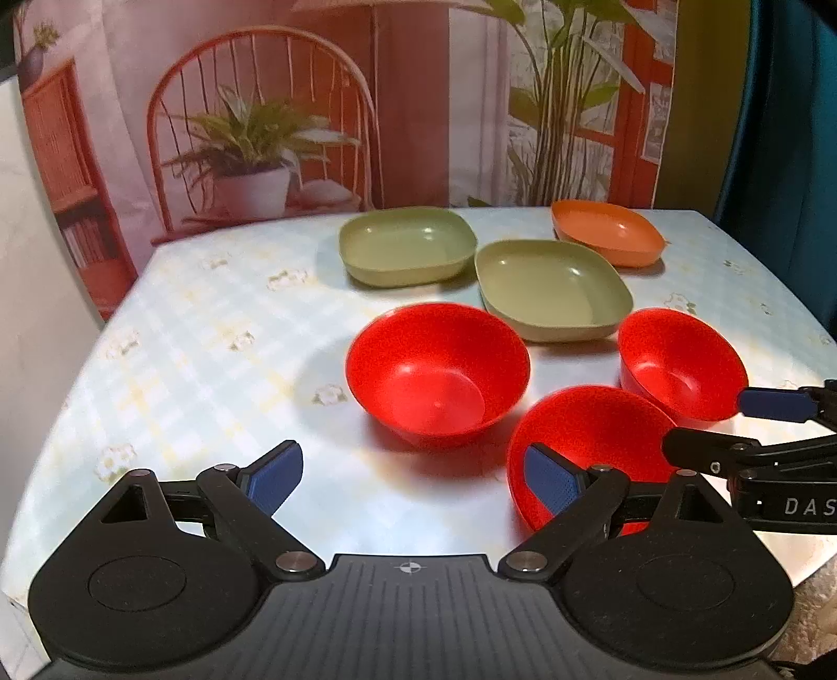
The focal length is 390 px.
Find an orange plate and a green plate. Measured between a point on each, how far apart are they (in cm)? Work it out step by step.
Orange plate: pixel (620, 235), depth ≈ 45.1 cm
Green plate: pixel (399, 246), depth ≈ 43.5 cm
Offset in the image plane ≈ 29.2 cm
Depth offset = 45.1 − 43.5 = 1.6 cm
Distance = √(offset in the image plane² + depth offset²) = √(29.2² + 1.6²) = 29.2 cm
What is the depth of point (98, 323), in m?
0.815
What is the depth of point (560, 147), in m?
0.521
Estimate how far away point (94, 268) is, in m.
0.647
